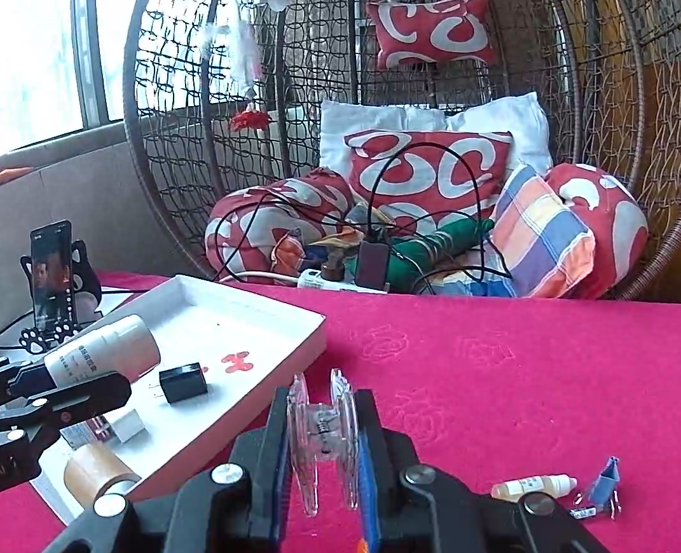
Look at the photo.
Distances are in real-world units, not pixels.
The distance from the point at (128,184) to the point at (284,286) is 0.47 metres.
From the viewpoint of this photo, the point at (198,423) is 0.31 metres away.
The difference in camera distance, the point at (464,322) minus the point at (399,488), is 0.34 metres.
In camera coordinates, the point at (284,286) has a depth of 0.57 metres.
